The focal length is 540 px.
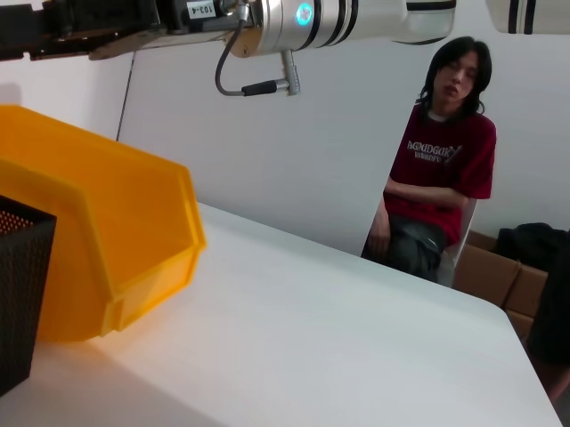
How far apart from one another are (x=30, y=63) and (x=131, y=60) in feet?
0.717

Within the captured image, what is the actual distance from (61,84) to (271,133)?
28.2cm

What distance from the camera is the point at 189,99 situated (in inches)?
31.24

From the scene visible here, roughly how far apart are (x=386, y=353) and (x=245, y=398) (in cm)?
17.9

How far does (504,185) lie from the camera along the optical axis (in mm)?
2862

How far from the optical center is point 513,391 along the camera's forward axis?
511 millimetres

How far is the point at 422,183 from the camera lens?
221.7 centimetres

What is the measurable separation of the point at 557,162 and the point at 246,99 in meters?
2.489

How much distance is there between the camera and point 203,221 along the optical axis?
717mm

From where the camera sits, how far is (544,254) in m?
2.590

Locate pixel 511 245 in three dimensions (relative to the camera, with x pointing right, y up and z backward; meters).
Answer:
(1.141, -0.143, -2.685)

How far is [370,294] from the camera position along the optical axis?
2.097 feet

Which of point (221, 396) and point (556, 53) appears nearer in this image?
point (221, 396)

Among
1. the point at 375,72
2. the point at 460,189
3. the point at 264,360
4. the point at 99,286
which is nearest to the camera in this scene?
the point at 99,286

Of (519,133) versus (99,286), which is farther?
(519,133)

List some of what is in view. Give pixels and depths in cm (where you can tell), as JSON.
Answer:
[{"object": "seated person", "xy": [436, 170], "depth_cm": 217.8}, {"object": "trash can", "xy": [108, 241]}, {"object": "pen holder", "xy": [18, 294], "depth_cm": 29.8}]

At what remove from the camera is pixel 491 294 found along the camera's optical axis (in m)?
2.572

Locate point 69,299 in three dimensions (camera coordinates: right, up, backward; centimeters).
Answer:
(-13.5, -5.4, -35.3)
